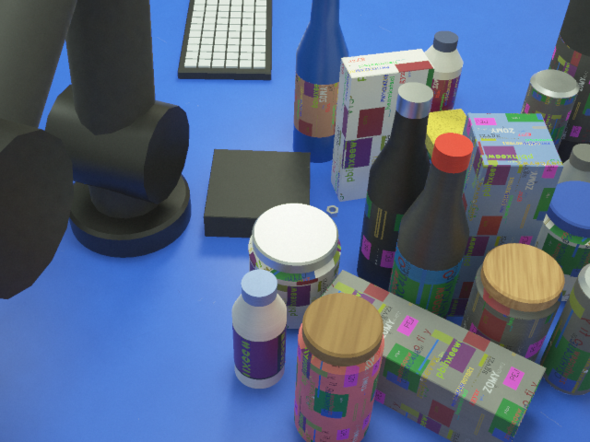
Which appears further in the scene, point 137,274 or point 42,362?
point 137,274

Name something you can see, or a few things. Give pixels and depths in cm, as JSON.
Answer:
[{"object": "jar", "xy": [515, 298], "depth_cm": 61.9}, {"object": "bottle", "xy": [259, 331], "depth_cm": 63.4}]

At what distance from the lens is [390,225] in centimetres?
71.2

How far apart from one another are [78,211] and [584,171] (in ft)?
1.742

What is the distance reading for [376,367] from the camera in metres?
0.582

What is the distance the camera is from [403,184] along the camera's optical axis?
67.9 centimetres

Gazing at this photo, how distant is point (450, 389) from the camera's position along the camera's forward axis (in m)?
0.619

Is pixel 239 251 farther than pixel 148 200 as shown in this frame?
Yes

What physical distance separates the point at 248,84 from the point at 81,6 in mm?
414

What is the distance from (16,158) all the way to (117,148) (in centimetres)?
30.9

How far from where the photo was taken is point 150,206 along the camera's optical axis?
31.68 inches

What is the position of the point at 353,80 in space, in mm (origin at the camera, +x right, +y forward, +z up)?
(59, 759, 142)

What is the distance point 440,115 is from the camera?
956 mm

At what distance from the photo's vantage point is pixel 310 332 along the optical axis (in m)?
0.566

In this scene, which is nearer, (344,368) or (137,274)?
(344,368)

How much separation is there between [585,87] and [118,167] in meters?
0.527

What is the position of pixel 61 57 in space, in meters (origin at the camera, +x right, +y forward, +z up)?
(-0.334, 1.076, 0.234)

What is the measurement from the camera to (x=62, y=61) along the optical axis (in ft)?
3.507
